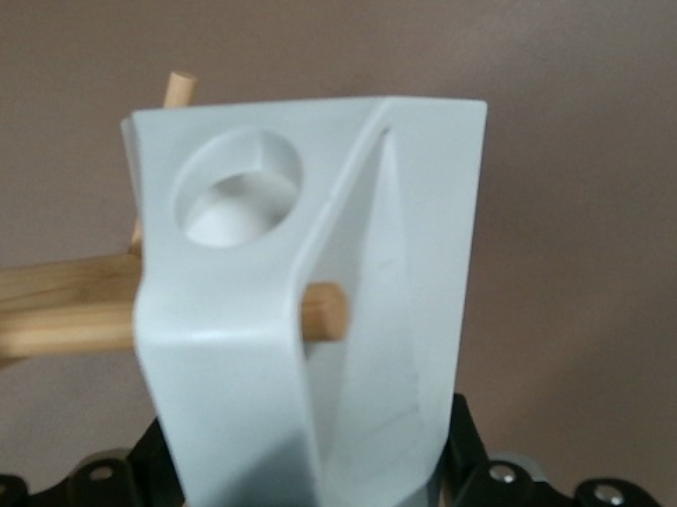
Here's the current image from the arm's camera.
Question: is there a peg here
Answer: yes

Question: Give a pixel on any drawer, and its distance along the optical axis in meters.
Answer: The camera can't see the drawer from here.

